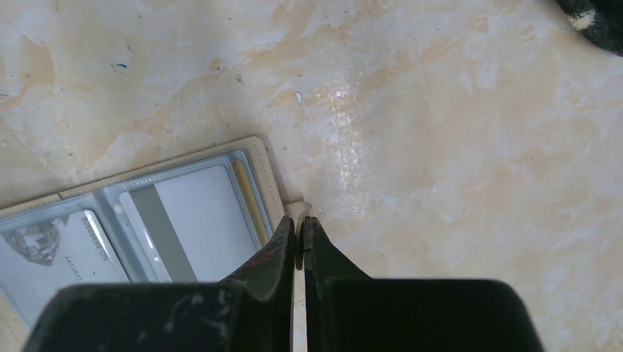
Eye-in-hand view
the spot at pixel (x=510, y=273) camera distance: 8 in
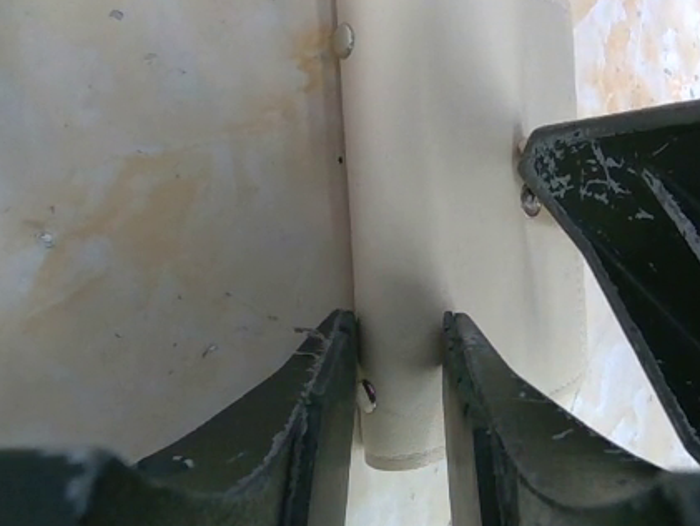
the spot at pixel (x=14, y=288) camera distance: 4 in
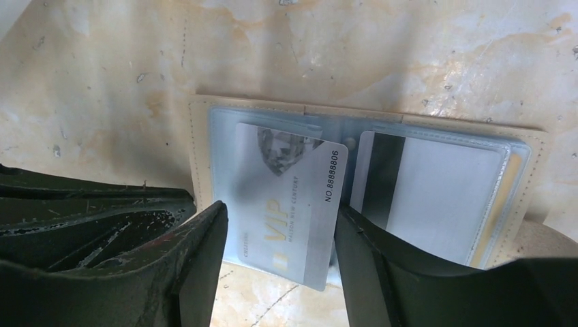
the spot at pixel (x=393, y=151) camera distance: 5 in
